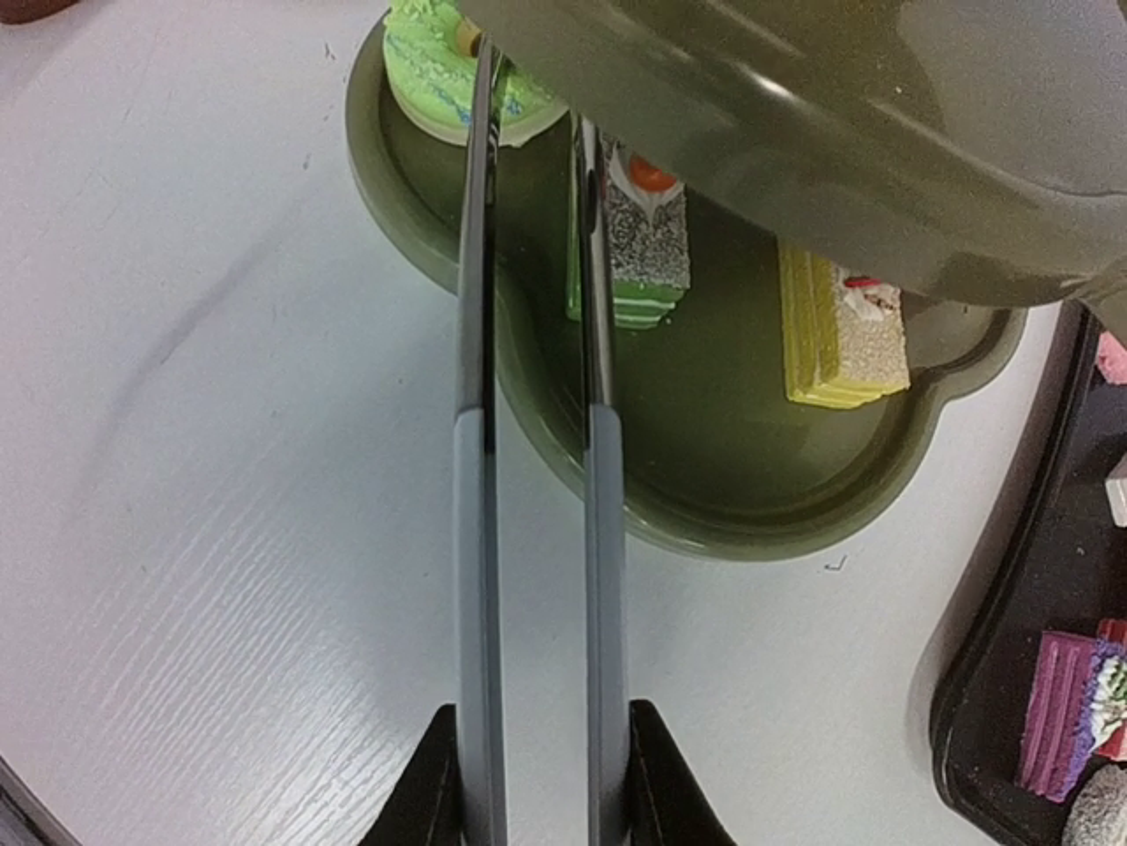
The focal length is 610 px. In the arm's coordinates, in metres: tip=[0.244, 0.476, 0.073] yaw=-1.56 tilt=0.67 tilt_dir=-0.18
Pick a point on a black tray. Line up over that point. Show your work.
Black tray: pixel (1022, 600)
Going straight down, the gripper lands at: (547, 732)
Error right in the image ≈ 0.215 m
Error up in the image ≈ -0.006 m (measured in the arm's xy plane; from this camera angle, the point appears above the landing spot)
Image right, in the arm's axes = (cos(yaw), sin(yaw)) = (cos(-1.56), sin(-1.56)) = (0.011, -1.000)
Image up, in the arm's axes = (-sin(yaw), cos(yaw)) = (1.000, 0.011)
Move = error right × image right + error up × image up = 0.215 × (0.011, -1.000) + (-0.006) × (1.000, 0.011) = (-0.004, -0.215) m
Goal = tip + move = (0.244, 0.476) + (-0.004, -0.215) = (0.240, 0.261) m
Distance to move = √((-0.004)² + (-0.215)²) = 0.215 m
Already lined up (within 0.02 m)? 0.215 ≥ 0.02, so no
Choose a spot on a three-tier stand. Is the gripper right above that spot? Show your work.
Three-tier stand: pixel (703, 476)
Going straight down, the gripper lands at: (547, 732)
Error right in the image ≈ 0.058 m
Error up in the image ≈ 0.051 m
Image right, in the arm's axes = (cos(yaw), sin(yaw)) = (cos(-1.56), sin(-1.56)) = (0.011, -1.000)
Image up, in the arm's axes = (-sin(yaw), cos(yaw)) = (1.000, 0.011)
Move = error right × image right + error up × image up = 0.058 × (0.011, -1.000) + 0.051 × (1.000, 0.011) = (0.052, -0.057) m
Goal = tip + move = (0.244, 0.476) + (0.052, -0.057) = (0.296, 0.419) m
Distance to move = √(0.052² + (-0.057)²) = 0.077 m
Lined up (within 0.02 m)? 0.077 ≥ 0.02, so no
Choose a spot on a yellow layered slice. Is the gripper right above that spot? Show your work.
Yellow layered slice: pixel (840, 319)
Going straight down, the gripper lands at: (547, 732)
Error right in the image ≈ 0.091 m
Error up in the image ≈ 0.091 m
Image right, in the arm's axes = (cos(yaw), sin(yaw)) = (cos(-1.56), sin(-1.56)) = (0.011, -1.000)
Image up, in the arm's axes = (-sin(yaw), cos(yaw)) = (1.000, 0.011)
Move = error right × image right + error up × image up = 0.091 × (0.011, -1.000) + 0.091 × (1.000, 0.011) = (0.092, -0.090) m
Goal = tip + move = (0.244, 0.476) + (0.092, -0.090) = (0.336, 0.386) m
Distance to move = √(0.092² + (-0.090)²) = 0.129 m
Lined up (within 0.02 m)? 0.129 ≥ 0.02, so no
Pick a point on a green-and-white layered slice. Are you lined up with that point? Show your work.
Green-and-white layered slice: pixel (633, 256)
Going straight down, the gripper lands at: (547, 732)
Error right in the image ≈ 0.029 m
Error up in the image ≈ 0.104 m
Image right, in the arm's axes = (cos(yaw), sin(yaw)) = (cos(-1.56), sin(-1.56)) = (0.011, -1.000)
Image up, in the arm's axes = (-sin(yaw), cos(yaw)) = (1.000, 0.011)
Move = error right × image right + error up × image up = 0.029 × (0.011, -1.000) + 0.104 × (1.000, 0.011) = (0.104, -0.028) m
Goal = tip + move = (0.244, 0.476) + (0.104, -0.028) = (0.348, 0.448) m
Distance to move = √(0.104² + (-0.028)²) = 0.108 m
Lined up (within 0.02 m)? 0.108 ≥ 0.02, so no
